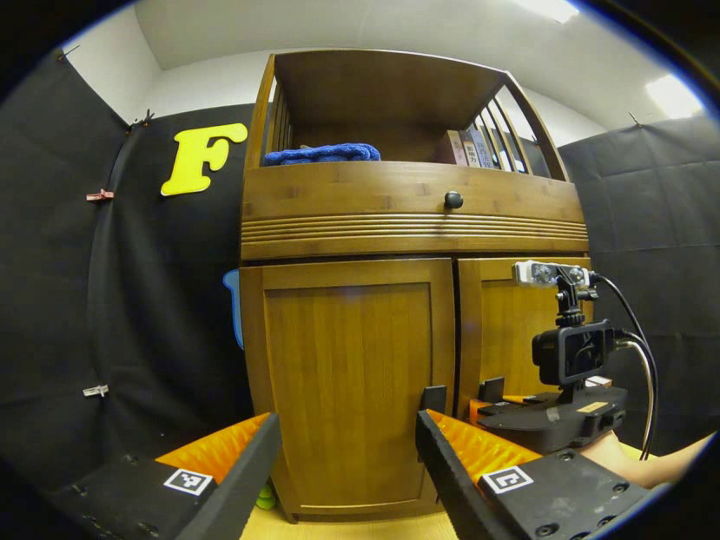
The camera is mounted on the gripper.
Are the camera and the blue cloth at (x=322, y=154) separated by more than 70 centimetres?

nope

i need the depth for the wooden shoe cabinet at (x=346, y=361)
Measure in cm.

It's 34.4 centimetres away.

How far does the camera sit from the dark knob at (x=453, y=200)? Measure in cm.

I'd estimate 35.2 centimetres.

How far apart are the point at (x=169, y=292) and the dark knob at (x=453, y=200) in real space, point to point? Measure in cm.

80.1 centimetres or so.

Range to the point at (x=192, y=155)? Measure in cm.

The depth is 75.0 centimetres.

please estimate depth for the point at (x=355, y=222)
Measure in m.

Depth: 0.354 metres.

